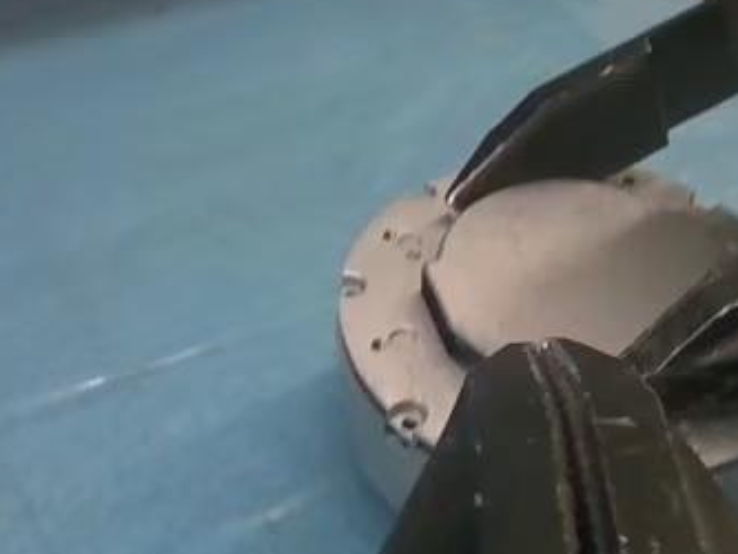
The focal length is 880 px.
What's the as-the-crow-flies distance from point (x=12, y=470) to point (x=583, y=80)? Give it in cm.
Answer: 15.1 cm.
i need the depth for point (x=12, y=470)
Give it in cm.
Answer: 19.5 cm.
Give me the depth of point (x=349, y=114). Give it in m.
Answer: 0.338 m.
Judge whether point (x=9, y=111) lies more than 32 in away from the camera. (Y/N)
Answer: N.
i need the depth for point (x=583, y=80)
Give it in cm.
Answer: 18.2 cm.
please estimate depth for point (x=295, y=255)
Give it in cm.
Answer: 25.8 cm.
